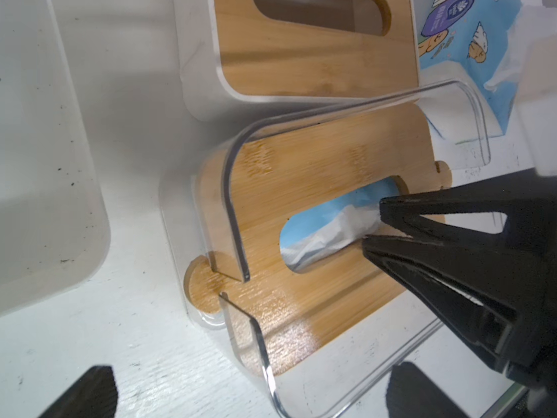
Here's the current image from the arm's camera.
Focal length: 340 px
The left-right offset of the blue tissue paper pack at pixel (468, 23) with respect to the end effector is 191 mm to the right.
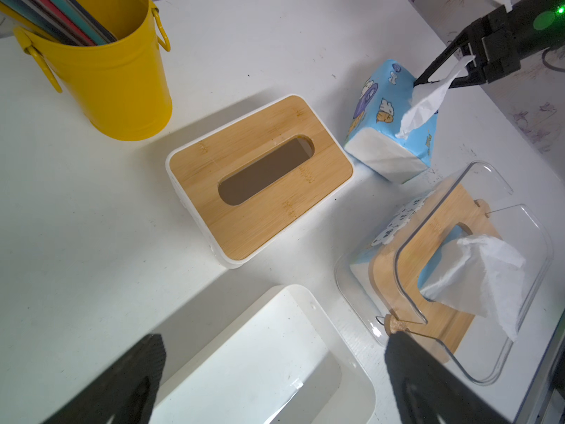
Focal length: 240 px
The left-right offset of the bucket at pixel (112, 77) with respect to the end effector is 136 mm to the left.
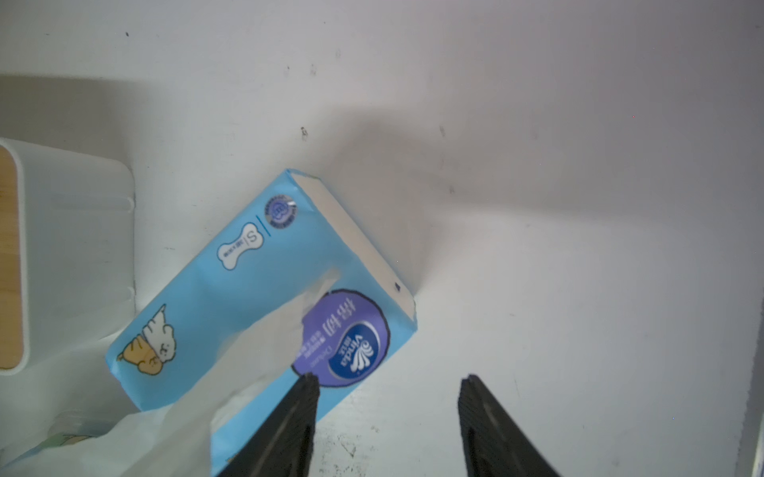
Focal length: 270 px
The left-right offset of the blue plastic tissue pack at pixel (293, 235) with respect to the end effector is 42 mm to the left.
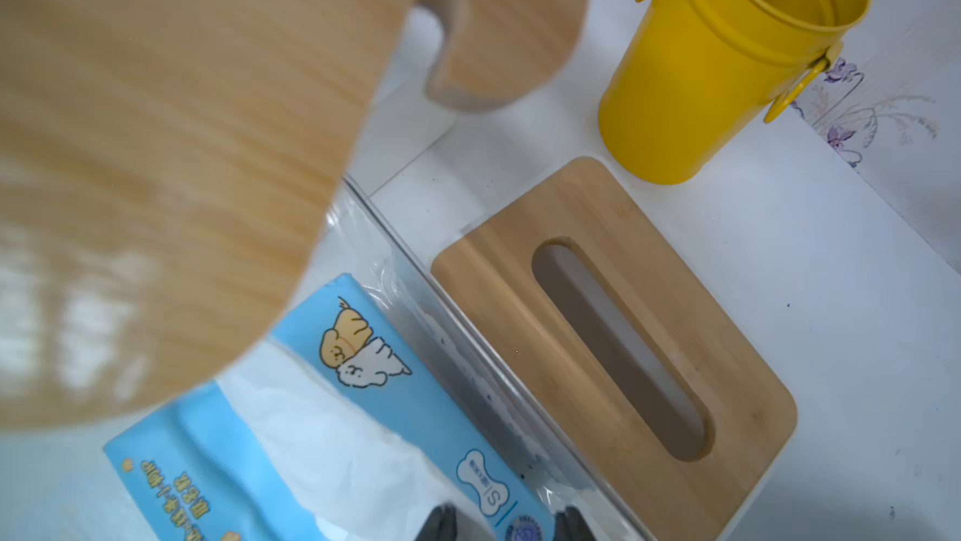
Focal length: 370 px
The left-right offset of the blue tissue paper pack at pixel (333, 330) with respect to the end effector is 64 mm to the left.
